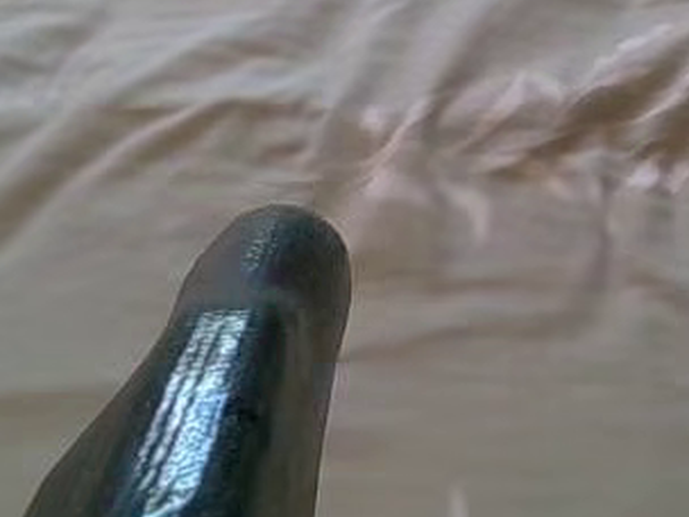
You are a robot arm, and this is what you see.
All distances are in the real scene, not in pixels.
The vector from the spot at (406, 488) to the spot at (277, 148) has a length of 7 in.
The spot at (633, 60) lies at roughly 17 in from the camera.
The spot at (50, 386) sits 15 in from the camera.
Ranking the spot at (431, 53) and the spot at (468, 302) by depth, the farther comes out as the spot at (431, 53).
Taking depth into account, the spot at (468, 302) and the spot at (50, 386) are 7 in apart.
Of the spot at (406, 488) and the spot at (277, 148), the one with the larger depth is the spot at (277, 148).
The spot at (651, 28) sits 18 in from the camera.
